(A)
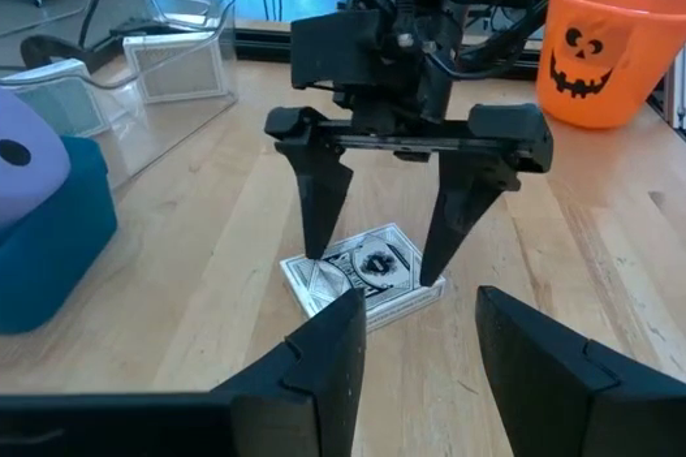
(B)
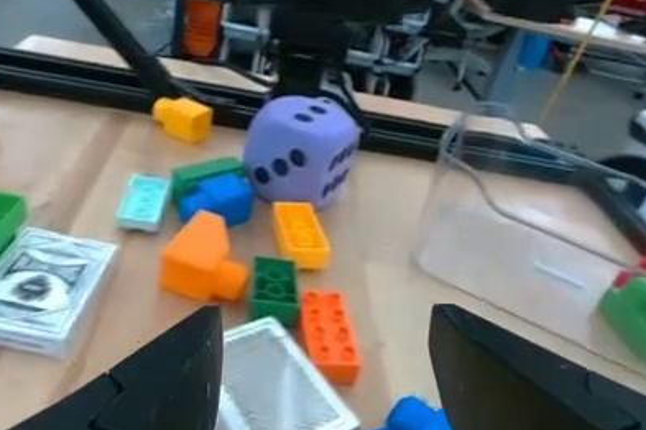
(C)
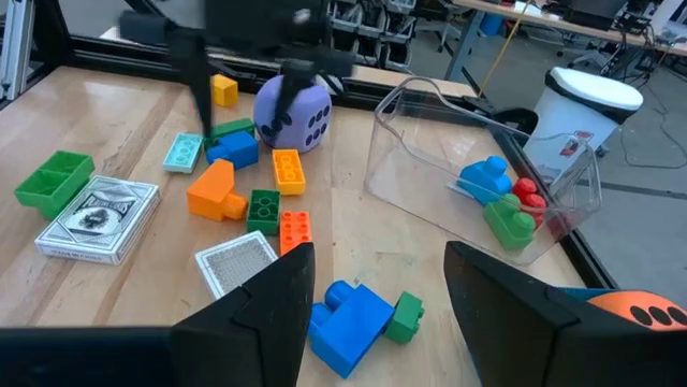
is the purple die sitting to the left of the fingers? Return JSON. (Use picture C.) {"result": true}
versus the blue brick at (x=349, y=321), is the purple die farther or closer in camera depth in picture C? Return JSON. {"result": "farther"}
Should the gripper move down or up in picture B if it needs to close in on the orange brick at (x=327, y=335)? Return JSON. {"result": "down"}
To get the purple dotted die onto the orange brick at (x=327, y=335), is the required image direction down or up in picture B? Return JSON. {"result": "down"}
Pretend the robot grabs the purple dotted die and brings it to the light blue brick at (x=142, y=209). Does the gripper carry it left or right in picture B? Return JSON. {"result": "left"}
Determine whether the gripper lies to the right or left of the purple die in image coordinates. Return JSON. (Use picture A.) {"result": "right"}
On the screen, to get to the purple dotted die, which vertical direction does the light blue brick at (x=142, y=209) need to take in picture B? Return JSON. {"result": "up"}
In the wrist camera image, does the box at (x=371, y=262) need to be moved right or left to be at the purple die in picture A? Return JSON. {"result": "left"}
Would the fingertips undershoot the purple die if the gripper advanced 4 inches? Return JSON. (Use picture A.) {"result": true}
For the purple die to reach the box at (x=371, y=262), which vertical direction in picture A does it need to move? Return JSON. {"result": "down"}
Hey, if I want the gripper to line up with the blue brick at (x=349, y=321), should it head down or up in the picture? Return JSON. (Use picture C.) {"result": "down"}
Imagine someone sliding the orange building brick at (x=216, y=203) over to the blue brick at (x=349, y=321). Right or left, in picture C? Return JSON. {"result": "right"}
